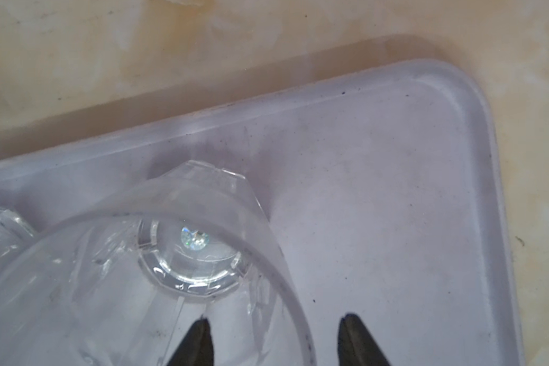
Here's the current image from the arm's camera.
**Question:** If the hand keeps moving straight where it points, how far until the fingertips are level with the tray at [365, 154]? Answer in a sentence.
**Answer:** Depth-wise, along the approach, the tray at [365, 154] lies in front of the fingers by 8.7 cm.

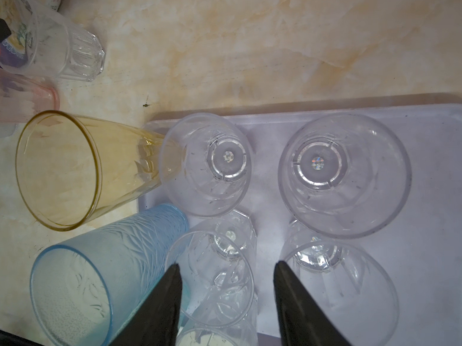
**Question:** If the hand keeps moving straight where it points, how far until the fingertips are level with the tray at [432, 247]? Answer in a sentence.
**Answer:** Depth-wise, along the approach, the tray at [432, 247] lies in front of the fingers by 7.7 cm.

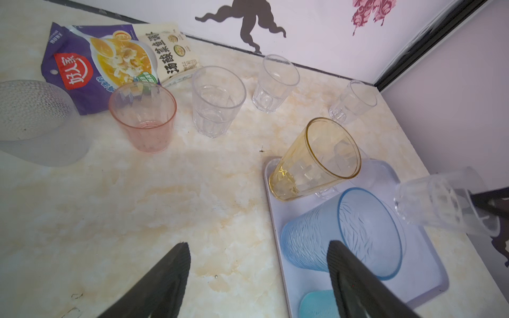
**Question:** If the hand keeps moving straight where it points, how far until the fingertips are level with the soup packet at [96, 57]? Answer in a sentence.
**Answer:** Depth-wise, along the approach, the soup packet at [96, 57] lies in front of the fingers by 27.8 cm.

